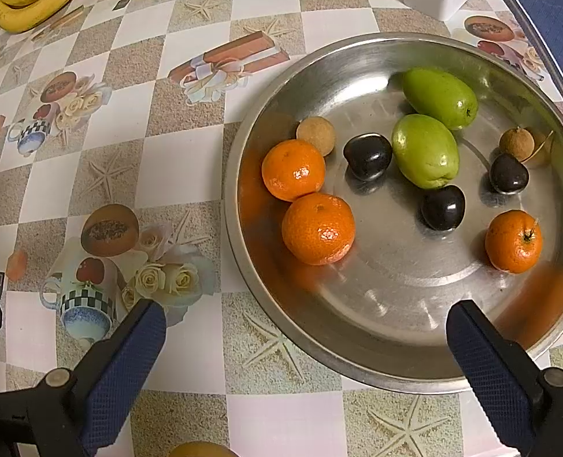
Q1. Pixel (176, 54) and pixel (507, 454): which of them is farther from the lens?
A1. Pixel (176, 54)

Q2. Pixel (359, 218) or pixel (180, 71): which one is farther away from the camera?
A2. Pixel (180, 71)

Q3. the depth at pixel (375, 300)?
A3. 7.8 in

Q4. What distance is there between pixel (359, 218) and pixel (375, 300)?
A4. 2.0 in

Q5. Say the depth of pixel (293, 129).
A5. 9.1 in

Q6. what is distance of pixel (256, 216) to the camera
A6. 8.0 in

